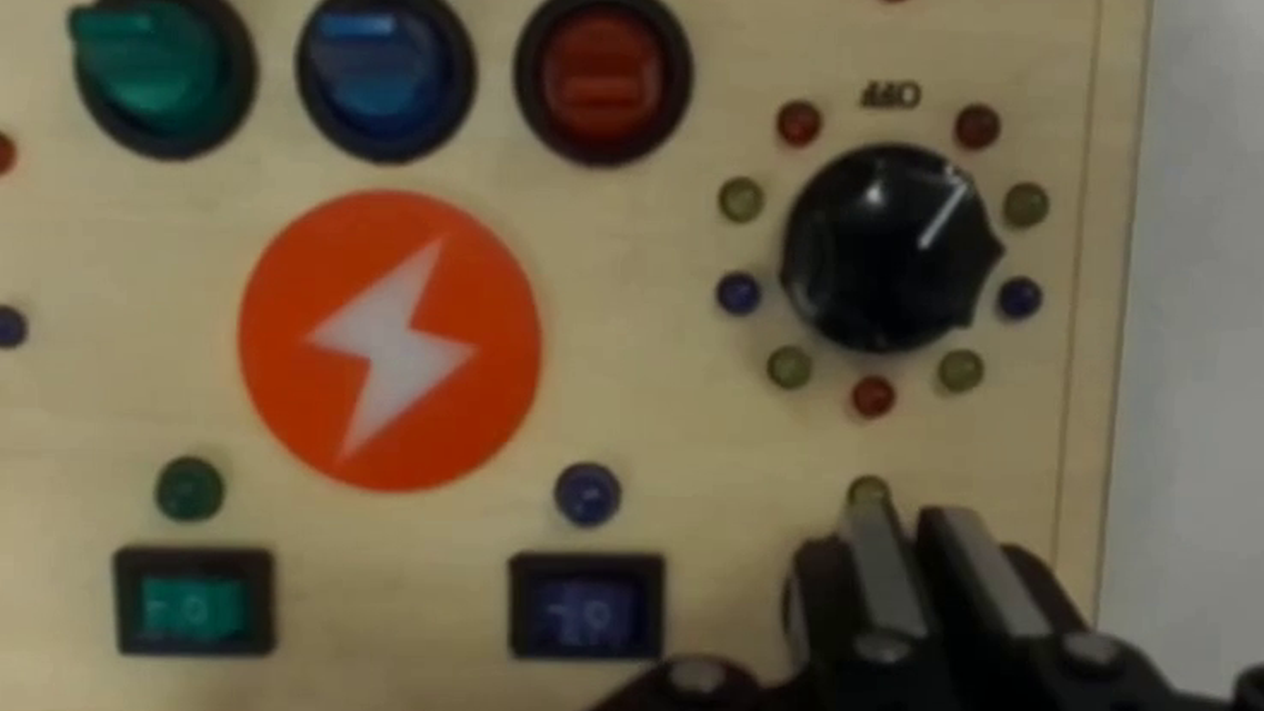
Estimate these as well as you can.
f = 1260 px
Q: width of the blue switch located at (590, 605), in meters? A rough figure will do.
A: 0.02
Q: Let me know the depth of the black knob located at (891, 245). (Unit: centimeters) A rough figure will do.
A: 15
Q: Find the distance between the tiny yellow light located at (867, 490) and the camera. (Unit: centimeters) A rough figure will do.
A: 17
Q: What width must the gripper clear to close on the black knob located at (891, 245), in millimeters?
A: 25
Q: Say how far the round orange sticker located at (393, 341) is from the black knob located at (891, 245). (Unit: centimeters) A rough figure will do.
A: 7
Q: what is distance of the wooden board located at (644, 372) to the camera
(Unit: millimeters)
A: 166
